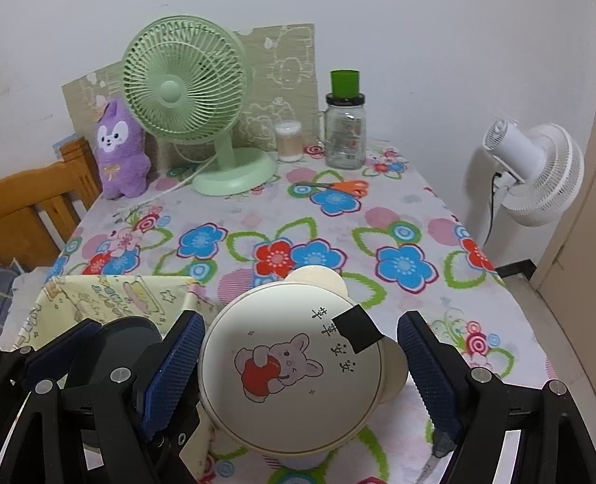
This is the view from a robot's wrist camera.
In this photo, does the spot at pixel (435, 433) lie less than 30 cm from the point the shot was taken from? Yep
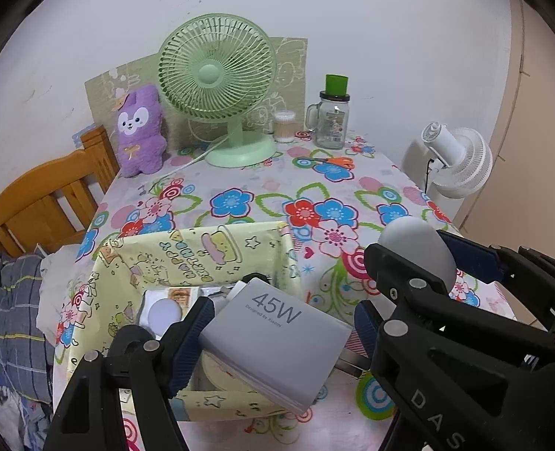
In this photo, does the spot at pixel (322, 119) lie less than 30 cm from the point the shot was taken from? Nope
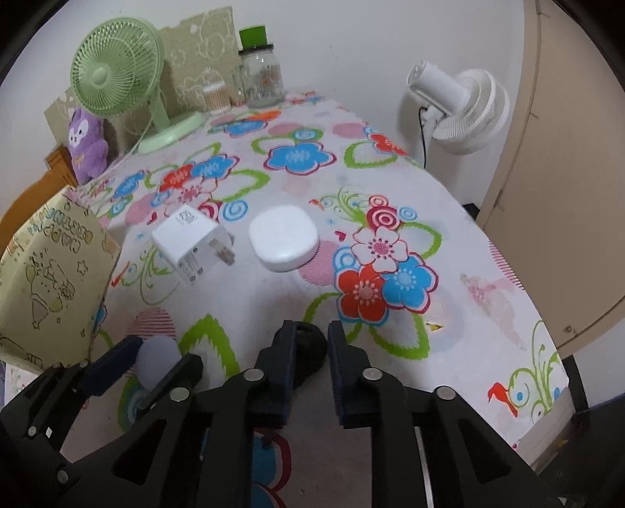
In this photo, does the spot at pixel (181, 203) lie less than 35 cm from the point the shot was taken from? Yep
